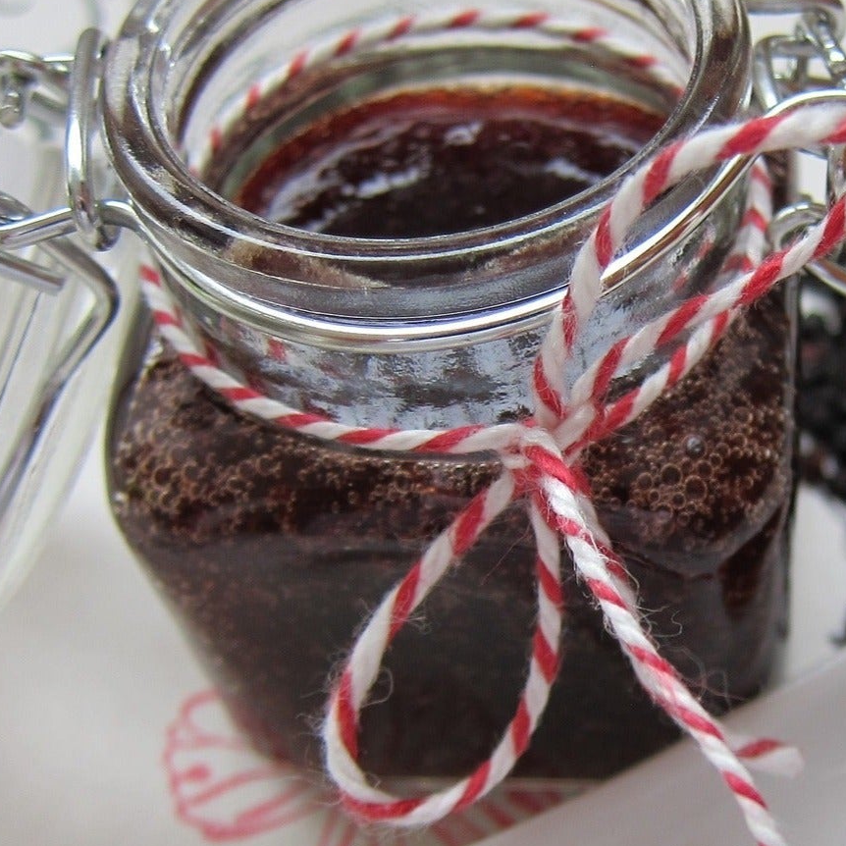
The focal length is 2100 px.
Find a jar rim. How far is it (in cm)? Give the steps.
Position in the image: (226, 223)
Edge pixels: (109, 144), (744, 38)
Size in pixels = sqrt((744 - 109)^2 + (144 - 38)^2) = 644 px
True size: about 4.9 cm
Depth = focal length * true size / size in pixels = 2100 * 4.9 / 644 = 16.0 cm
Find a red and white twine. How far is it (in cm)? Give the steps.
Position in the image: (564, 443)
Edge pixels: (363, 816), (792, 103)
Size in pixels = sqrt((792 - 363)^2 + (816 - 103)^2) = 832 px
True size: about 6.3 cm
Depth = focal length * true size / size in pixels = 2100 * 6.3 / 832 = 15.9 cm
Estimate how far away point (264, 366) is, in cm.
16.4
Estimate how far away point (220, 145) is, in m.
0.18
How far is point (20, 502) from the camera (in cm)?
18.2
